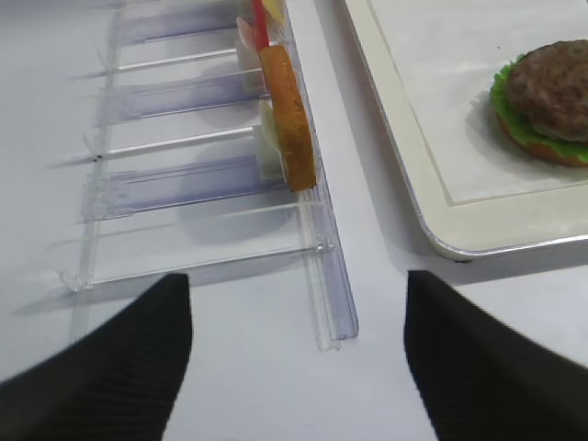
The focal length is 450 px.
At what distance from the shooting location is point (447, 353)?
91 mm

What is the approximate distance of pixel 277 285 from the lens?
0.30m

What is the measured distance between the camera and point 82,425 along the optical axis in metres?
0.06

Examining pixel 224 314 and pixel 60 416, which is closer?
pixel 60 416

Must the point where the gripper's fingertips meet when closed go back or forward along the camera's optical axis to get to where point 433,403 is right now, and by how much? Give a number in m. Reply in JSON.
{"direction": "back", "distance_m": 0.020}

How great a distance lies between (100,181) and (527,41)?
39.1cm

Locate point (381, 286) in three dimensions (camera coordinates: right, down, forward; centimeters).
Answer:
(5.7, 5.7, 29.5)

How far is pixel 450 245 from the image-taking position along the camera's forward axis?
294 mm

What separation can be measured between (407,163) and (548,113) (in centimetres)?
9.8

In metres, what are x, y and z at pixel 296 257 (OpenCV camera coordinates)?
(0.001, 0.040, 0.312)

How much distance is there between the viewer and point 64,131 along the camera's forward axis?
0.40 meters

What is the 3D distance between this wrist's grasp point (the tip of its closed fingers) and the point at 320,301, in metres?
0.18

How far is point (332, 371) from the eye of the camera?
0.879 feet

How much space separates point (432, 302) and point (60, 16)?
1.763ft

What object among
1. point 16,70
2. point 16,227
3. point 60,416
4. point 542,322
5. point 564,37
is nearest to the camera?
point 60,416

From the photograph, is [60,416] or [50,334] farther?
[50,334]

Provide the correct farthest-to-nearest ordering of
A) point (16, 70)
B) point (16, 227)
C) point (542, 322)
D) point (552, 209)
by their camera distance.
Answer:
point (16, 70) → point (16, 227) → point (552, 209) → point (542, 322)

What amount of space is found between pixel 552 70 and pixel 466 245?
0.471 ft

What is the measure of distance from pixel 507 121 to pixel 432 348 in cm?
28.3

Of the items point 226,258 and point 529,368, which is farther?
point 226,258

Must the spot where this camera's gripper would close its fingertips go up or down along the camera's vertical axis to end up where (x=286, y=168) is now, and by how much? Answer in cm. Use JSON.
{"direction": "up", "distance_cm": 4.8}

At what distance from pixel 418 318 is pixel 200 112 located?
329 mm

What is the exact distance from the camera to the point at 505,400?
68mm

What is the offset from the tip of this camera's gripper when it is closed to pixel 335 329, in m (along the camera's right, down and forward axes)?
(0.024, 0.053, 0.160)

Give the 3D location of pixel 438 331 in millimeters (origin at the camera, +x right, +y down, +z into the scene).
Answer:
(30, 28, 96)

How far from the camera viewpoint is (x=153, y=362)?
0.305 feet

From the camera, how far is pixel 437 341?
9.7 cm
